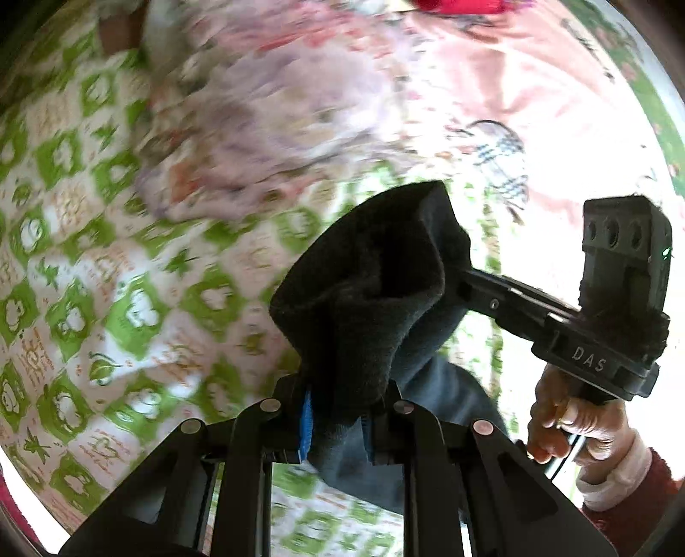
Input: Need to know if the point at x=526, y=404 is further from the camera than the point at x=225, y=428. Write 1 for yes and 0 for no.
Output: 1
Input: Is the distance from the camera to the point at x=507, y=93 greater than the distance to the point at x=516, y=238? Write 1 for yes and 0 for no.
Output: 0
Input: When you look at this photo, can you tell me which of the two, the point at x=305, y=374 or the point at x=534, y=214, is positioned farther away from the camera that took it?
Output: The point at x=534, y=214.
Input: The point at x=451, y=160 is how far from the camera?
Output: 36.3 centimeters.
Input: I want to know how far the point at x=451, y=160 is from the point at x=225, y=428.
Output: 44.3 centimeters.
